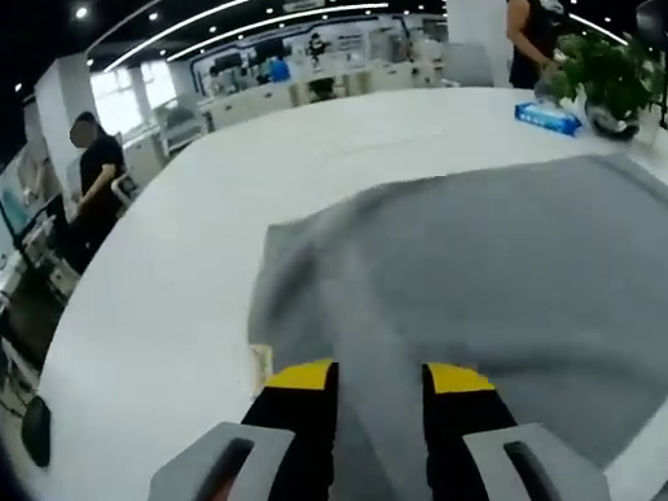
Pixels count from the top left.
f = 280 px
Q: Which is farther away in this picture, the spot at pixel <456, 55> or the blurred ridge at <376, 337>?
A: spot at pixel <456, 55>
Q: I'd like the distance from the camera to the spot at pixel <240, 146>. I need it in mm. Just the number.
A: 654
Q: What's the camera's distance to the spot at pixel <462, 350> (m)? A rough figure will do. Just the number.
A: 0.15
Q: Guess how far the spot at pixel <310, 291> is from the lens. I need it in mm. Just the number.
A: 224
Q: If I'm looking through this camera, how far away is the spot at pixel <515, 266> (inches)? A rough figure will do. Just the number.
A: 8
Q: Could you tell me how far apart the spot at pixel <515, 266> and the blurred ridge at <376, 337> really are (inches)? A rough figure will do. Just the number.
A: 5
